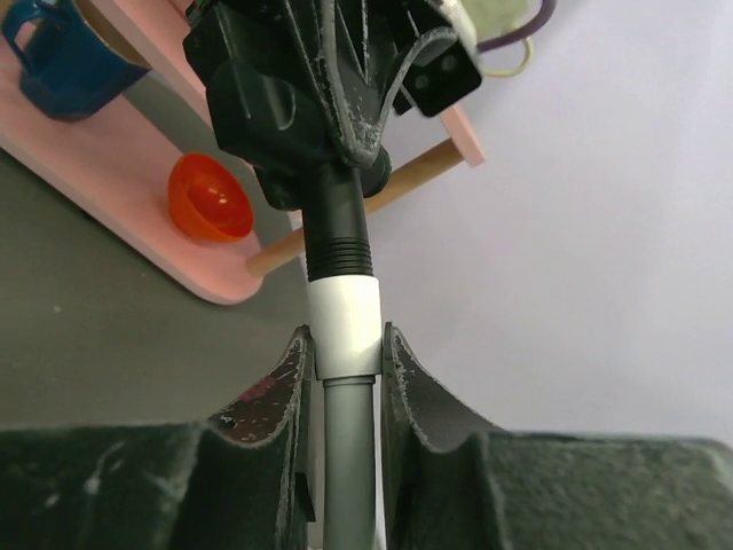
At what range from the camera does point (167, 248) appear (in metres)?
0.491

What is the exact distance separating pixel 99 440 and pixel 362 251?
0.104 m

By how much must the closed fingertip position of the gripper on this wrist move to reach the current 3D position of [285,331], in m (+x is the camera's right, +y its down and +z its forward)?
(-0.116, 0.058, 0.517)

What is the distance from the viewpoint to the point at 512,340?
0.639m

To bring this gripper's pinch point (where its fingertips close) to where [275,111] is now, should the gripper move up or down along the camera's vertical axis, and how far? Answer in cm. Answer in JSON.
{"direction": "up", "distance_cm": 6.5}

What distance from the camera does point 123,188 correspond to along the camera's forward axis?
1.548 feet

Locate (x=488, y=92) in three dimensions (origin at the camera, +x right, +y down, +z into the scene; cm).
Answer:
(20.3, -31.0, 74.1)

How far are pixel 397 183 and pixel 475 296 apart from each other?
0.245 meters

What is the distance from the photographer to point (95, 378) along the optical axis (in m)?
0.385

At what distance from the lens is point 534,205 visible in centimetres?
66.5

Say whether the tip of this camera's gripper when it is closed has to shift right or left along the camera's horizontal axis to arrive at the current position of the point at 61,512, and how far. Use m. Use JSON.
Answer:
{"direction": "left", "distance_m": 0.017}

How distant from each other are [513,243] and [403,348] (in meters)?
0.588

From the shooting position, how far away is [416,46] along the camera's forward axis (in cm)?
17.3

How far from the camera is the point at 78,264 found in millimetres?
420

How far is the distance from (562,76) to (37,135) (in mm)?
691

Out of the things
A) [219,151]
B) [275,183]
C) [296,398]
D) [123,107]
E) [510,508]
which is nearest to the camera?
[510,508]

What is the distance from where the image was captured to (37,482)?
0.032 metres

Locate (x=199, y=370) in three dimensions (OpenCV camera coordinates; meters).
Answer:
(-0.182, 0.100, 0.489)

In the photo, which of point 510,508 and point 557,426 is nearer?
point 510,508

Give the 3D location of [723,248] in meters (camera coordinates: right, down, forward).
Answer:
(0.439, -0.038, 0.545)

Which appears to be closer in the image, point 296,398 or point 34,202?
point 296,398

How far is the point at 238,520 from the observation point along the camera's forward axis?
55 millimetres

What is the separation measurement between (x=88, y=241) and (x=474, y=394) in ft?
1.704

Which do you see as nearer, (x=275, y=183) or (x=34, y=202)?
(x=275, y=183)

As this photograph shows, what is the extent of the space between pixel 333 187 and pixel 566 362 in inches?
22.05

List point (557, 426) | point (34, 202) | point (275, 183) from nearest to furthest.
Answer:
point (275, 183) → point (34, 202) → point (557, 426)

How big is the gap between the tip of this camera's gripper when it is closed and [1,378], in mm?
322
